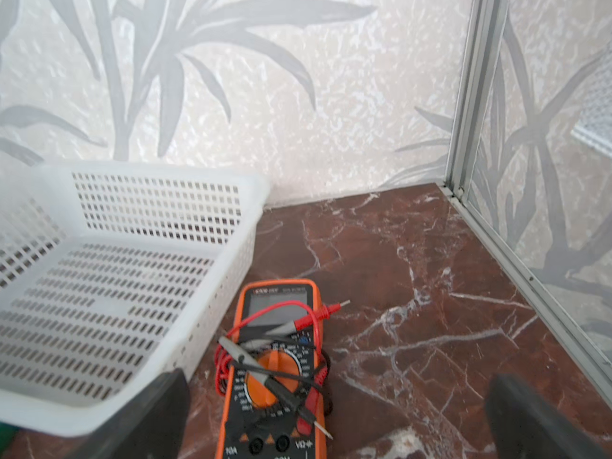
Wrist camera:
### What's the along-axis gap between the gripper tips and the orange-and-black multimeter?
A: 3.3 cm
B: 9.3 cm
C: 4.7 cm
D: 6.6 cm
D

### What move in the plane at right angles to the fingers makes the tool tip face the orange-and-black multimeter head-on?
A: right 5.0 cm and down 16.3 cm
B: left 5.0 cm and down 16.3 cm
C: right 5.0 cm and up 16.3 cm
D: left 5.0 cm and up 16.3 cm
B

